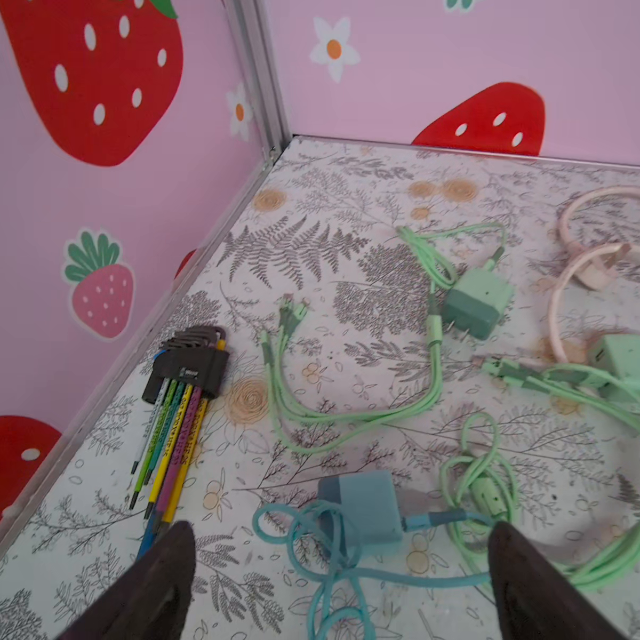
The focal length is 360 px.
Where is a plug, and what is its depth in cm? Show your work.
Position in the image: (480, 296)
Endpoints: (462, 330), (492, 271)
Size in the image = sqrt((492 - 462)**2 + (330 - 271)**2) = 66 px
Actual size ~ 5.1 cm
Depth = focal length * actual size / size in the image = 360 * 5.1 / 66 = 27.8 cm
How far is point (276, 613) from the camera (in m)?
0.204
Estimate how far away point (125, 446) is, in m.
0.267
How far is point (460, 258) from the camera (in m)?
0.336
